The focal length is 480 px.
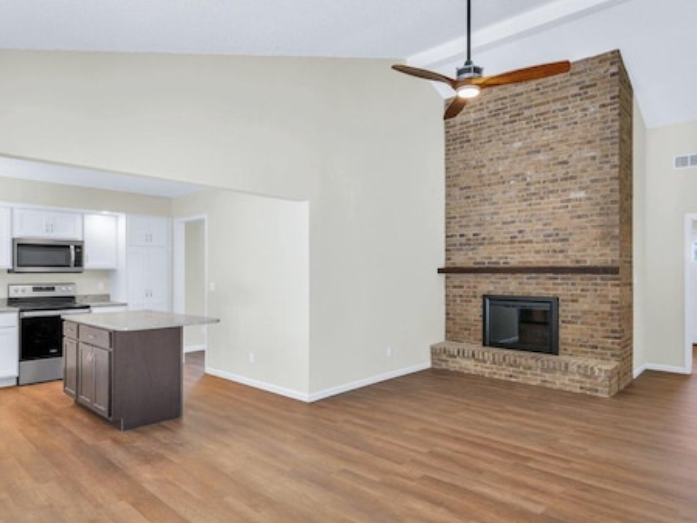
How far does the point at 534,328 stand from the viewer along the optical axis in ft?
19.7

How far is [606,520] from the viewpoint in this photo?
2.54m

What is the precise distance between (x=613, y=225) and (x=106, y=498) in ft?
17.7

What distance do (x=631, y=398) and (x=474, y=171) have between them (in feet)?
10.8

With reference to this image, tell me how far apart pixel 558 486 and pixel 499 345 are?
11.1ft

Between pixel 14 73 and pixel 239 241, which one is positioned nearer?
pixel 14 73

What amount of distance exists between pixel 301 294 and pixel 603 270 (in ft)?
11.0

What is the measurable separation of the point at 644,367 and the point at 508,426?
132 inches

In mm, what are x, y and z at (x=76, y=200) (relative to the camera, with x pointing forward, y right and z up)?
(6541, -3751, 830)

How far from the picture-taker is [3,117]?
109 inches

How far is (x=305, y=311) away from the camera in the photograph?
4.86m

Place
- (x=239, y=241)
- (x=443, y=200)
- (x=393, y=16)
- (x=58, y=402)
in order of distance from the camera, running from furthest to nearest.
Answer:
(x=443, y=200), (x=239, y=241), (x=58, y=402), (x=393, y=16)

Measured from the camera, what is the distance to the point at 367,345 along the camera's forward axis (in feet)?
18.1

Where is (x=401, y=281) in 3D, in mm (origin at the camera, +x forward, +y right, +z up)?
(5983, 654, -257)

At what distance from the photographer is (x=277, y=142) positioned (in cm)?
448

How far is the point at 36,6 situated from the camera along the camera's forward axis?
7.86ft

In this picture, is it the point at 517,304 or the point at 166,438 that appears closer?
the point at 166,438

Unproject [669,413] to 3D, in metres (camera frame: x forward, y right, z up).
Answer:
(4.44, 2.96, -1.41)

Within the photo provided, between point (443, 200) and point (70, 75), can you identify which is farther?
point (443, 200)

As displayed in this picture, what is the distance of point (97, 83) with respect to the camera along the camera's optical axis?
3153mm

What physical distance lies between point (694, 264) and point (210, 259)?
7979mm

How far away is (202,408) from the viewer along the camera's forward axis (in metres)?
4.52

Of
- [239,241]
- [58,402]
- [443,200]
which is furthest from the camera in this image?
[443,200]
